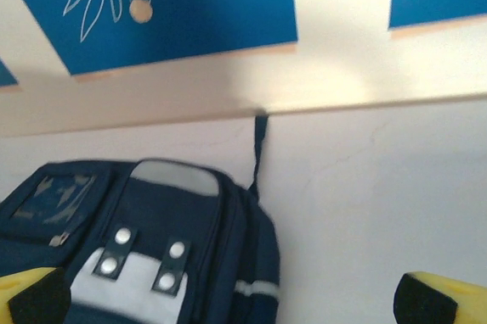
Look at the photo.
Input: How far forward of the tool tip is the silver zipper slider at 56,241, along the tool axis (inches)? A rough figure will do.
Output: 8 inches.
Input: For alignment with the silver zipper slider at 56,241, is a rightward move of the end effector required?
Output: No.
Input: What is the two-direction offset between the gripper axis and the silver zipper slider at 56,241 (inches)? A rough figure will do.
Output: Left: 7 inches, down: 6 inches.
